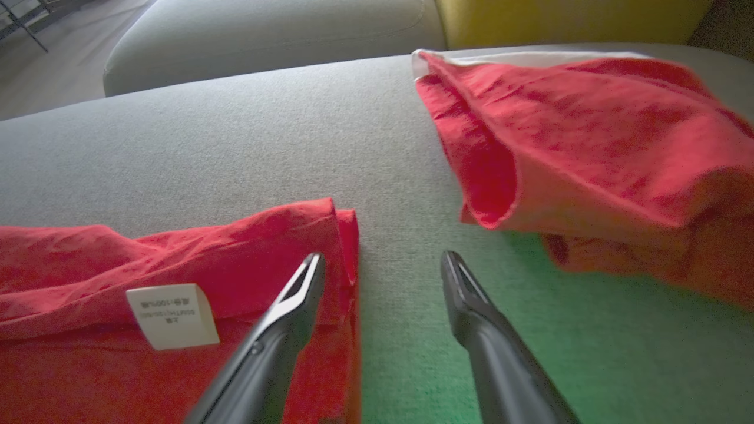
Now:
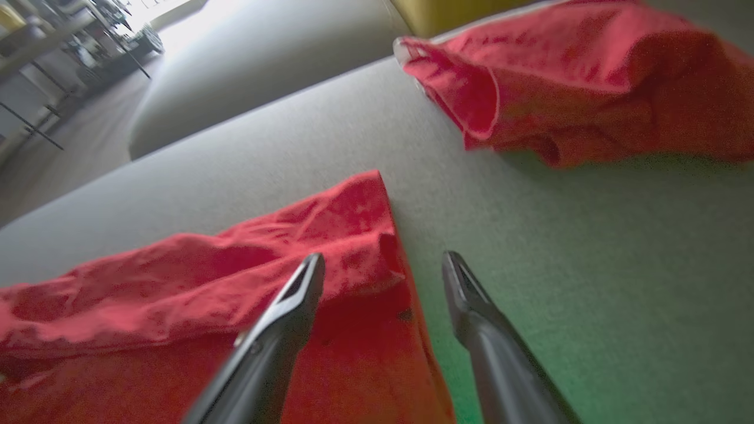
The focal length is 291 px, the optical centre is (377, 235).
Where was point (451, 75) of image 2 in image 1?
[466, 125]
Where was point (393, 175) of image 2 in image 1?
[372, 215]
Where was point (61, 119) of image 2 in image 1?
[50, 17]
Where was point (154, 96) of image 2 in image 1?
[143, 25]
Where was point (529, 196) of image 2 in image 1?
[520, 290]
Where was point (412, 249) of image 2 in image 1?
[370, 322]
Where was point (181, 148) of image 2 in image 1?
[147, 101]
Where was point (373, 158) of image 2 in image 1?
[356, 184]
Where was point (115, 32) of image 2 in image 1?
out of view
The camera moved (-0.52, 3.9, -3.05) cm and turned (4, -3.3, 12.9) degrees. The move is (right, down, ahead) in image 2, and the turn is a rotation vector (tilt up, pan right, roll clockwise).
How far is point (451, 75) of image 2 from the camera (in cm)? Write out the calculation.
Match in image 1: (466, 125)
Lens distortion: small
With the camera's turn undone = (466, 125) rotated by (-4, 3.3, -12.9) degrees = (457, 127)
Disparity in y = 127 - 75 = 52 px
Pixels from centre = 127 - 235 = -108 px
Depth = (focal length · move down - pixels from centre · move ahead) / disparity = (291 · 3.9 - (-108) · (-3.05)) / 52 = (1134.9 - 329.4) / 52 = 805.5 / 52 = 15.5 cm
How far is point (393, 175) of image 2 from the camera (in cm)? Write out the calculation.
Match in image 1: (372, 215)
Lens distortion: small
With the camera's turn undone = (372, 215) rotated by (-4, 3.3, -12.9) degrees = (387, 235)
Disparity in y = 235 - 175 = 60 px
Pixels from centre = 235 - 235 = 0 px
Depth = (focal length · move down - pixels from centre · move ahead) / disparity = (291 · 3.9 - 0 · (-3.05)) / 60 = (1134.9 - 0) / 60 = 1134.9 / 60 = 18.9 cm
